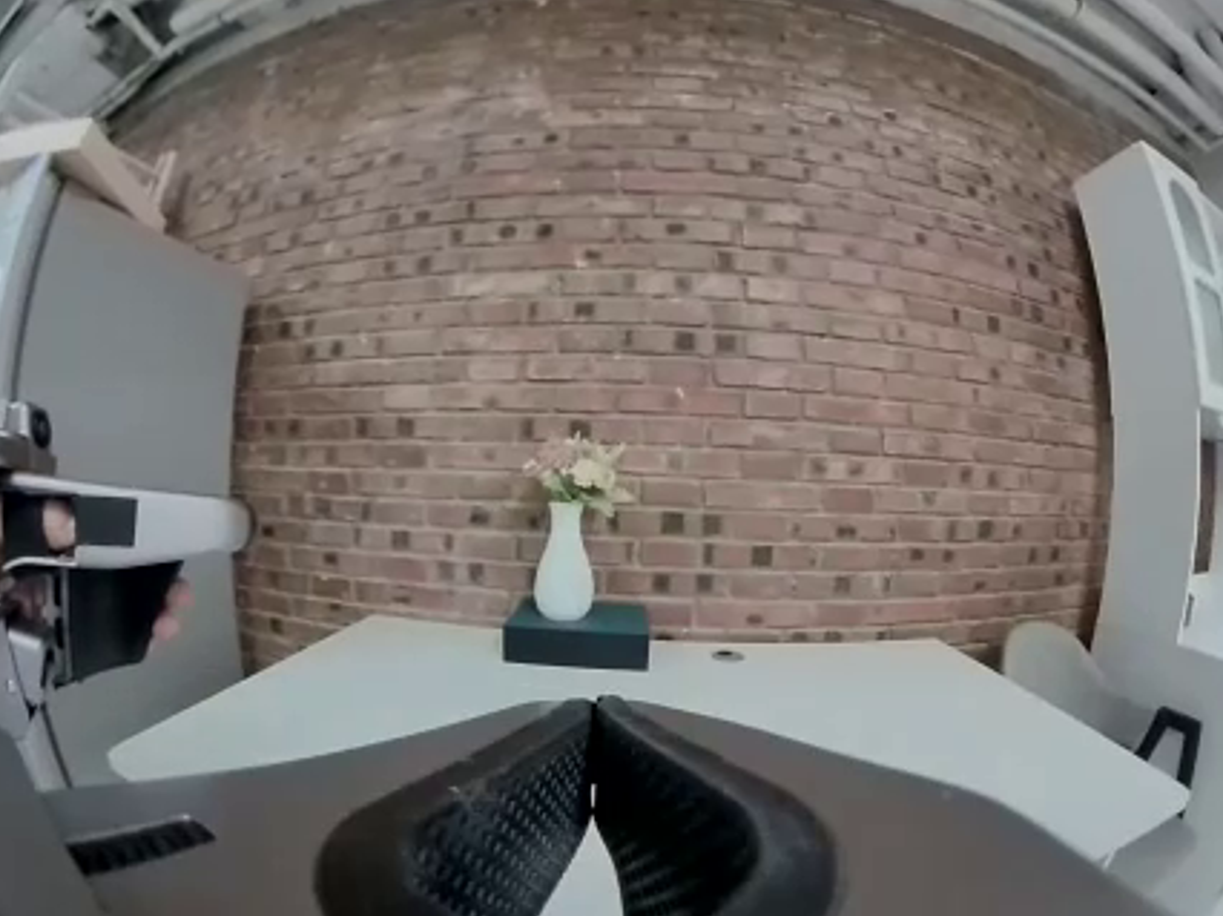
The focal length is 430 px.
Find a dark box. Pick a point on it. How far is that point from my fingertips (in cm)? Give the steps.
Where the fingertips would meet: at (566, 691), depth ≈ 10.7 cm
Dark box: at (615, 636), depth ≈ 69.5 cm
Ahead = object depth - fingertip depth = 69.5 - 10.7 = 58.8 cm
Right of the fingertips ≈ 4.5 cm
Down from the fingertips ≈ 19.2 cm
Distance = sqrt(ahead^2 + right^2 + down^2) = sqrt(58.8^2 + 4.5^2 + 19.2^2) = 62.0 cm
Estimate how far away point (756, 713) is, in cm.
56.6
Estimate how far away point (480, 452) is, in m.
0.870
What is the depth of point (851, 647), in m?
0.793
